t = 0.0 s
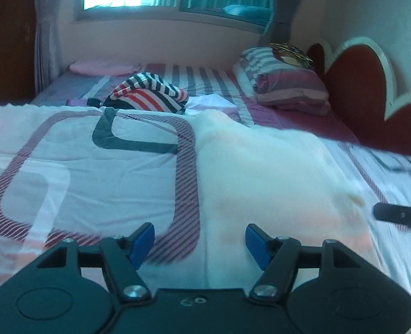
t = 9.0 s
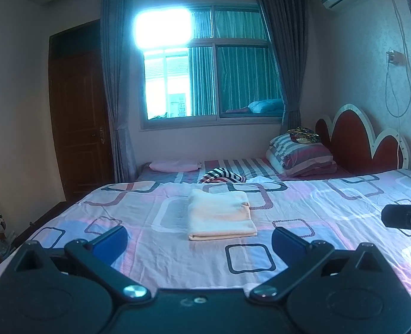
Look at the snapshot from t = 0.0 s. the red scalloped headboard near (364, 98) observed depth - 104.7 centimeters
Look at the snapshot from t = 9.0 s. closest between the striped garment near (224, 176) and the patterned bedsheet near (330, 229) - the patterned bedsheet
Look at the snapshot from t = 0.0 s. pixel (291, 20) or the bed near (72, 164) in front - the bed near (72, 164)
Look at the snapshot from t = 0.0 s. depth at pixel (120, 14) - 134.4 centimeters
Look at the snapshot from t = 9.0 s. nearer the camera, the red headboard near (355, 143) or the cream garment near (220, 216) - the cream garment
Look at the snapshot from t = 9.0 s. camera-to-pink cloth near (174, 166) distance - 217.1 centimeters
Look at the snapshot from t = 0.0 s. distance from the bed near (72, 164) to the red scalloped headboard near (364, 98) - 144.9 centimeters
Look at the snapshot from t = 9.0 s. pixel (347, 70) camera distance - 167.2 centimeters
